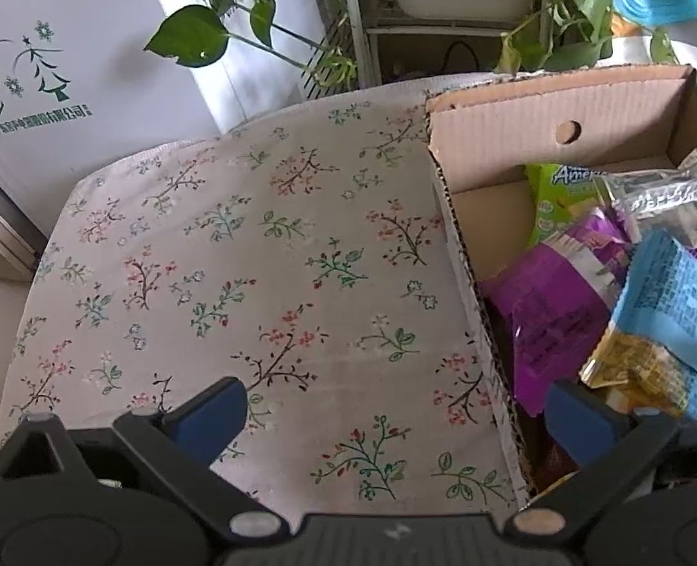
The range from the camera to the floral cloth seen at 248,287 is 32.4 centimetres.
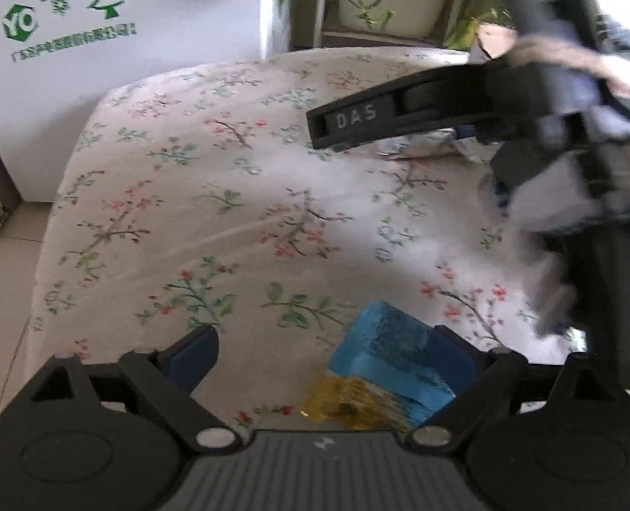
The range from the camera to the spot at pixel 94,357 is 15.3 centimetres.
